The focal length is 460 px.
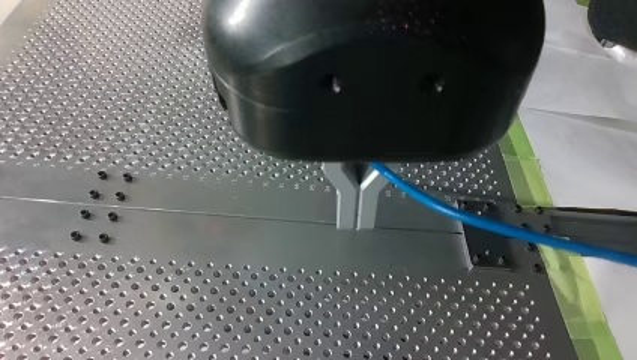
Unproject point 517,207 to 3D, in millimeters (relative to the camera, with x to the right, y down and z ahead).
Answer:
(255, 18, 602)

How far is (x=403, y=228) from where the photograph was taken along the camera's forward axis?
1.838 ft

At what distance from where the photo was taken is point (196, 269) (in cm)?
49.4

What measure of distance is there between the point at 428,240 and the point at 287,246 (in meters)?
0.17

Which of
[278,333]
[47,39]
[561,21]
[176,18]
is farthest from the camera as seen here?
[561,21]

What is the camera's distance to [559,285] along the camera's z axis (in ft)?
1.74

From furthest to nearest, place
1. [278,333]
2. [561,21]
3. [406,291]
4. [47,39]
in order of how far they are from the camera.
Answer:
[561,21]
[47,39]
[406,291]
[278,333]

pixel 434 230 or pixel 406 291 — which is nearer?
pixel 406 291

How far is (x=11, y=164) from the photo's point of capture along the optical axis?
0.56 meters

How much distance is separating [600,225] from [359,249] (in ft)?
1.09

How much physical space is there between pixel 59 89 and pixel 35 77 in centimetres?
4.8

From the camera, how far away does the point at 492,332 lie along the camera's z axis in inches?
19.08

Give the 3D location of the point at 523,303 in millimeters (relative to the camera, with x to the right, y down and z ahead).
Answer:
(223, 122, 511)

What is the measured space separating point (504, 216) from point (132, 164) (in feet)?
1.57

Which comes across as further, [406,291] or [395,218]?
[395,218]

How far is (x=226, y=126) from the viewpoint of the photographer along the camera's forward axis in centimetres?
64.2

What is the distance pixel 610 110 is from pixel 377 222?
50.4 cm

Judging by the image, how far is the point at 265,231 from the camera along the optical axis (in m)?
0.54

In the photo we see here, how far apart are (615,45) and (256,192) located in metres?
0.85

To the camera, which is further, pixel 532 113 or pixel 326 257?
pixel 532 113

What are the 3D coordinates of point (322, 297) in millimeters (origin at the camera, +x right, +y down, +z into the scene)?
(-1, 111, 488)

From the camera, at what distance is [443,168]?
636 mm

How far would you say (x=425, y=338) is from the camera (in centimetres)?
47.4
